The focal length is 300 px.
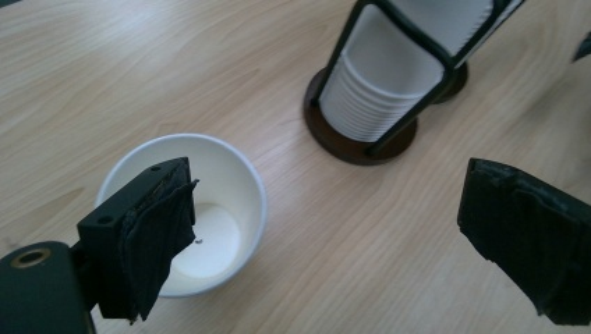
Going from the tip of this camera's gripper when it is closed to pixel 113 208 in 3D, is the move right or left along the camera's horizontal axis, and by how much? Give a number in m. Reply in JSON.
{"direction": "left", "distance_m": 0.050}

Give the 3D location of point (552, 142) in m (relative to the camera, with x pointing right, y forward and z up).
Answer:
(0.268, 0.313, 0.026)

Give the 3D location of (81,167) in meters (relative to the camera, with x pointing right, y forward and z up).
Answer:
(-0.161, 0.225, 0.000)

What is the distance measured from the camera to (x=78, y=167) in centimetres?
22.5

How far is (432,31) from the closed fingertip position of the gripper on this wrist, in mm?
115

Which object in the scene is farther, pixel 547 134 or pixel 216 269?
pixel 547 134

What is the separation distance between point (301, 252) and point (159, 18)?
260 mm

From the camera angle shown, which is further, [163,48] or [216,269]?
[163,48]

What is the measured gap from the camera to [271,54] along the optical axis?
0.980 ft

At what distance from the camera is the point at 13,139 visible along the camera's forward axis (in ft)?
0.740

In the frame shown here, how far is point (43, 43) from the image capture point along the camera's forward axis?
0.262m

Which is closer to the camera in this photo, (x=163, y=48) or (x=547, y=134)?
(x=163, y=48)

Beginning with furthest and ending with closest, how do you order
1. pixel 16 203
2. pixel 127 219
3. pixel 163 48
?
pixel 163 48 > pixel 16 203 > pixel 127 219

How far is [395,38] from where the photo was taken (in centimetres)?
17.0

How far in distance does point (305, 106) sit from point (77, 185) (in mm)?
189

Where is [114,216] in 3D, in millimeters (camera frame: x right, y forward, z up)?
(-38, 63, -10)

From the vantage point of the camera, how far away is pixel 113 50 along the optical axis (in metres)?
0.271

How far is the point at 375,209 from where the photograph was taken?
25.0 cm

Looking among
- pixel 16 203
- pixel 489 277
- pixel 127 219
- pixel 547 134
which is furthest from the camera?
pixel 547 134

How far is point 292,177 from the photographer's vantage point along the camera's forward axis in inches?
9.83

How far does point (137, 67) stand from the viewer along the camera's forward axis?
26.8 cm

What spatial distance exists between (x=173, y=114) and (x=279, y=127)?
0.296 ft

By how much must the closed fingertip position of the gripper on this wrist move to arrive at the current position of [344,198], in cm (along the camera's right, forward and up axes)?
(3.1, 13.6, -1.8)

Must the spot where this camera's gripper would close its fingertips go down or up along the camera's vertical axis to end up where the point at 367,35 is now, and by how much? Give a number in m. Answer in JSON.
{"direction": "up", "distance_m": 0.088}

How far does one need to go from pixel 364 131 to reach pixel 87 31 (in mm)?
266

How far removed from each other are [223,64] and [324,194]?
154 millimetres

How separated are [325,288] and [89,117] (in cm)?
22.8
